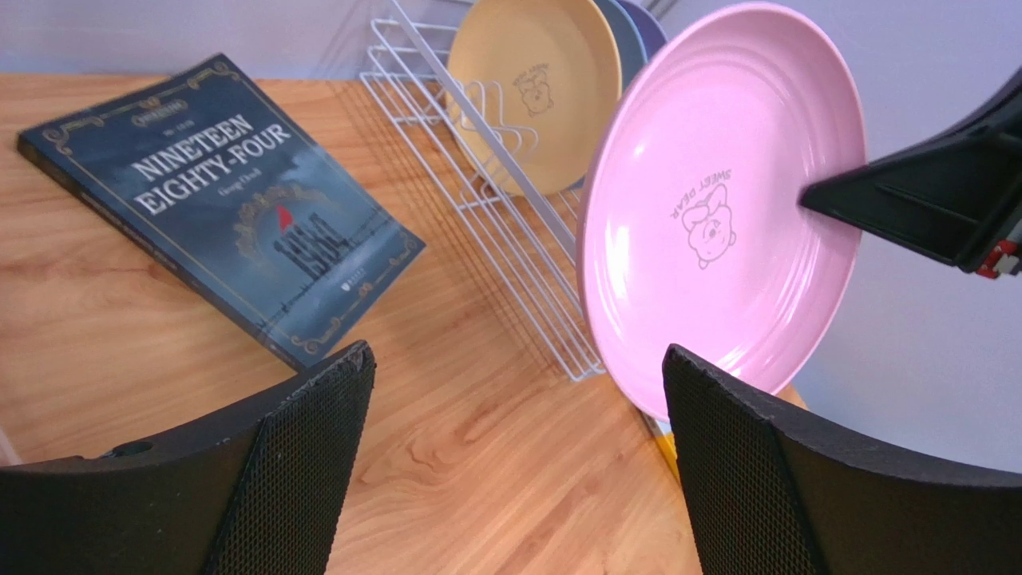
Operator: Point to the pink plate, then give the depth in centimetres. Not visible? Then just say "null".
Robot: (720, 204), 27.6 centimetres
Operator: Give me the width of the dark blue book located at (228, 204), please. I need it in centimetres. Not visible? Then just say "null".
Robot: ~21.0 centimetres
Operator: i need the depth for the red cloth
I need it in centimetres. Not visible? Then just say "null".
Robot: null
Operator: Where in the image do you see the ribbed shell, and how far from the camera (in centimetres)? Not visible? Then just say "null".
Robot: null
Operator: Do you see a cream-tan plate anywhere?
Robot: yes
